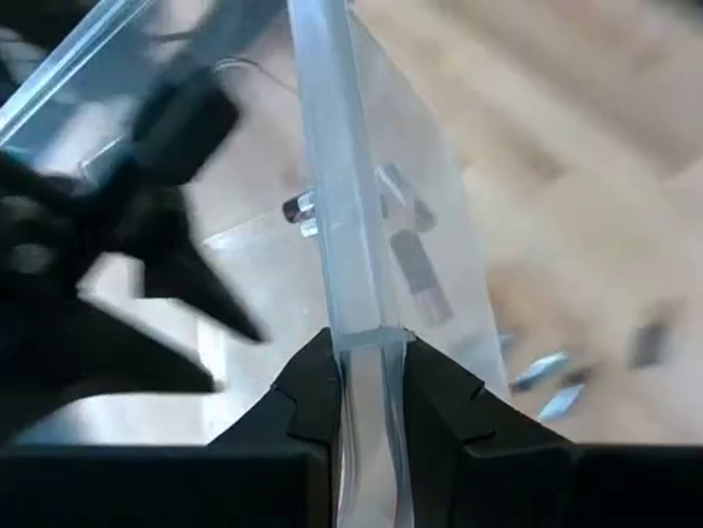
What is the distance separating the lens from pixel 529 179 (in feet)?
1.288

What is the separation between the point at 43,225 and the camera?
140 mm

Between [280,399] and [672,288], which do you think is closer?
[280,399]

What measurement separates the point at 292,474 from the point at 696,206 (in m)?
0.394

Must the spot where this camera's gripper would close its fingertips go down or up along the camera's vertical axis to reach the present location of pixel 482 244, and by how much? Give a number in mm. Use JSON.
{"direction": "up", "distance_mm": 36}

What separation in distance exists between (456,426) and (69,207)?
142 millimetres

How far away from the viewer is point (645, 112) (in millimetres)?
366

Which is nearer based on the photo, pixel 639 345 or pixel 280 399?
pixel 280 399

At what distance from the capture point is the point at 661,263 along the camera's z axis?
0.343 meters

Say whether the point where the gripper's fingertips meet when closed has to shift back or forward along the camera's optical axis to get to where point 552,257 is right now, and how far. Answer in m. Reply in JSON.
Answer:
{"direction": "forward", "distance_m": 0.264}

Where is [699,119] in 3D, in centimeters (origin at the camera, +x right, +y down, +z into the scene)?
(24.7, -10.3, 35.0)

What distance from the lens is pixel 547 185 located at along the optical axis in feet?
1.266

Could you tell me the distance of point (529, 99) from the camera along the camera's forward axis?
406mm

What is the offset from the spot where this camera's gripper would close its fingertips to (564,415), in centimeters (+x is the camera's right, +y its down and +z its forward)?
(15.0, 9.0, 24.0)

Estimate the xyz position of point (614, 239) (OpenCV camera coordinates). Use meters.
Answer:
(0.193, -0.018, 0.358)

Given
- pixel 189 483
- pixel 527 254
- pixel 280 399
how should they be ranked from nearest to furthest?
pixel 189 483 < pixel 280 399 < pixel 527 254

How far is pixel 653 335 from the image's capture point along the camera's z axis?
0.336 metres

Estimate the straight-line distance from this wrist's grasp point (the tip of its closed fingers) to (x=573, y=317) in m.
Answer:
0.298

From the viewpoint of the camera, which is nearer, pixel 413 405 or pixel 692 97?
pixel 413 405

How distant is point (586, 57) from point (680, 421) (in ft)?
0.918

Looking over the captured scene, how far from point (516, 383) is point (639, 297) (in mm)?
106

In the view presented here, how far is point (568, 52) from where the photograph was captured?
39.9 cm

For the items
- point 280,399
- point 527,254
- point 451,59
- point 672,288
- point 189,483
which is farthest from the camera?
point 451,59

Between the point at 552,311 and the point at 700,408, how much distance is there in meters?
0.106

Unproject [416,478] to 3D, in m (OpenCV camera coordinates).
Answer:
(0.011, 0.037, 0.082)

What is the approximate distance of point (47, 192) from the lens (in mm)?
144

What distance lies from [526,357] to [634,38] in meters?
0.260
